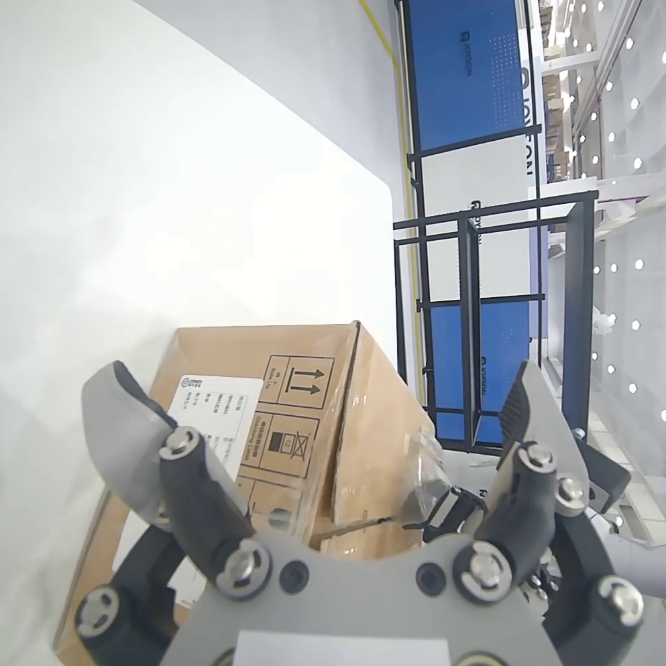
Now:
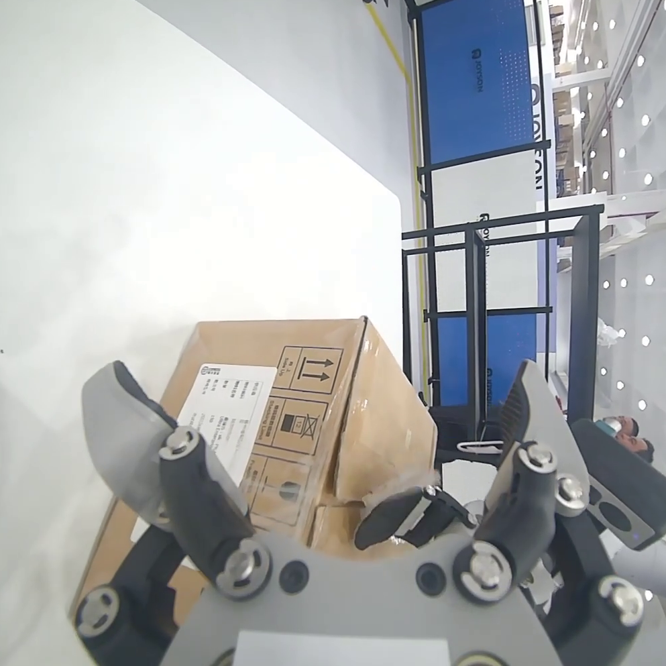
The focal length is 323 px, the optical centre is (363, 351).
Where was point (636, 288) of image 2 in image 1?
[626, 272]
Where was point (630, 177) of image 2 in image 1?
[619, 161]
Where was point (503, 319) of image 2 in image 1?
[496, 307]
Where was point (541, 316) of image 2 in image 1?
[534, 303]
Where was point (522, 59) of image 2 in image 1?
[511, 42]
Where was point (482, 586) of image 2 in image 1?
on the gripper
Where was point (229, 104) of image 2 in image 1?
[203, 89]
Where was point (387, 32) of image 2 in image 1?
[373, 15]
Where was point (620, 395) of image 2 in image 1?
[610, 379]
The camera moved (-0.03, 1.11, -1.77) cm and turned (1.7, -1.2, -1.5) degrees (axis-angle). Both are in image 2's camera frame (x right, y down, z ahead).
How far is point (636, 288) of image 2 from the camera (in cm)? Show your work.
Match in image 1: (626, 272)
Lens distortion: too large to triangulate
Depth ≈ 506.1 cm
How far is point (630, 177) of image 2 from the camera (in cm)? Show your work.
Match in image 1: (619, 161)
Lens distortion: too large to triangulate
Depth ≈ 483.6 cm
